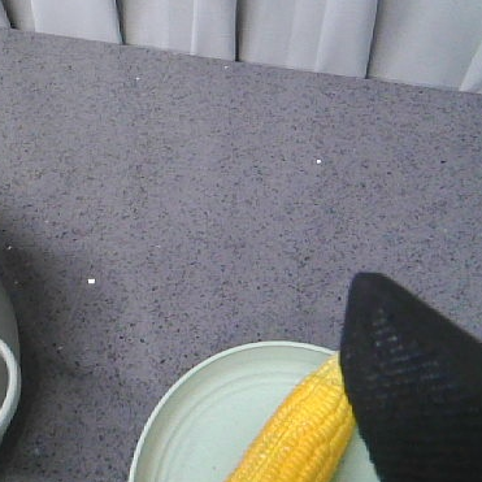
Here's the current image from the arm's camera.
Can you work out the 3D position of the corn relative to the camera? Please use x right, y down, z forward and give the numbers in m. 0.087, 0.166, 0.376
